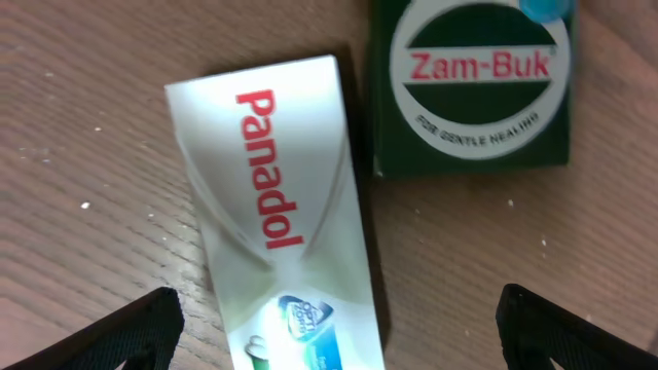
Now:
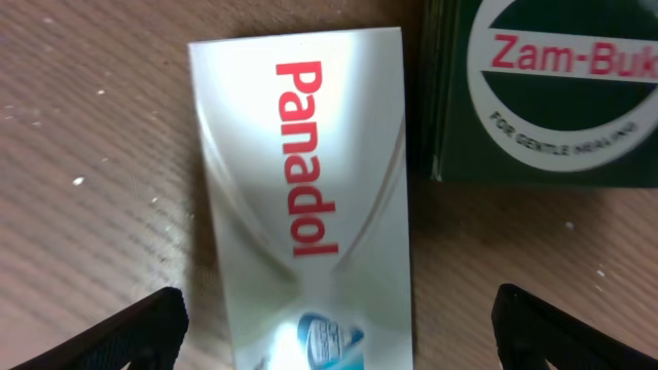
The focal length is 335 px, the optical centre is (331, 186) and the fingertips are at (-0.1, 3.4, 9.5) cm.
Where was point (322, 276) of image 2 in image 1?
[293, 263]
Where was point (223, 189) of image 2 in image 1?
[204, 200]
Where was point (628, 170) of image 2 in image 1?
[538, 152]
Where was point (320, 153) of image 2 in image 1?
[279, 163]
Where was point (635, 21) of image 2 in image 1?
[526, 29]
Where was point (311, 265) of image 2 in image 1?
[282, 255]
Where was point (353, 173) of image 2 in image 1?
[307, 177]
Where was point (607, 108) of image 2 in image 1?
[511, 103]
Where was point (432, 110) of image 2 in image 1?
[369, 118]
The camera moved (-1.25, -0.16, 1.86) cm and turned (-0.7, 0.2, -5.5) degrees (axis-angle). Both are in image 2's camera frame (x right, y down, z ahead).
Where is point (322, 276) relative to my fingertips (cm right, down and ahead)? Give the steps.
Same point in image 1: (293, 263)
Lens distortion: small
Corrected for the turn = (293, 263) rotated by (0.7, -0.2, 5.5) degrees = (285, 255)
Parallax in x = 285 - 322 = -37 px
Pixels from centre = 285 - 331 = -46 px
Depth = (focal length × move right - pixels from centre × move ahead) / parallax = (335 × (-1.25) - (-46) × 1.86) / (-37) = (-418.75 - (-85.56)) / (-37) = -333.19 / (-37) = 9.0 cm
Right of the camera = (x - centre x) × depth / focal length = (322 - 331) × 9.0 / 335 = -0.2 cm
Down from the camera = (y - centre y) × depth / focal length = (276 - 186) × 9.0 / 335 = 2.4 cm
Offset = (right, down, depth) - fingertips = (-0.2, 2.4, 9.0) - (-0.1, 3.4, 9.5) = (-0.1, -1.0, -0.5) cm
If I closed now, would that point be between the fingertips? maybe
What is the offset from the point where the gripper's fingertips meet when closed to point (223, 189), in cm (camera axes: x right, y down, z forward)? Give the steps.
Same point in image 1: (204, 200)
Lens distortion: small
Corrected for the turn = (204, 200) rotated by (0.7, -0.2, 5.5) degrees = (202, 184)
Parallax in x = 202 - 223 = -21 px
Pixels from centre = 202 - 331 = -129 px
Depth = (focal length × move right - pixels from centre × move ahead) / parallax = (335 × (-1.25) - (-129) × 1.86) / (-21) = (-418.75 - (-239.94)) / (-21) = -178.81 / (-21) = 8.5 cm
Right of the camera = (x - centre x) × depth / focal length = (223 - 331) × 8.5 / 335 = -2.7 cm
Down from the camera = (y - centre y) × depth / focal length = (189 - 186) × 8.5 / 335 = 0.1 cm
Offset = (right, down, depth) - fingertips = (-2.7, 0.1, 8.5) - (-0.1, 3.4, 9.5) = (-2.6, -3.3, -1.0) cm
If I closed now, would that point be between the fingertips? no
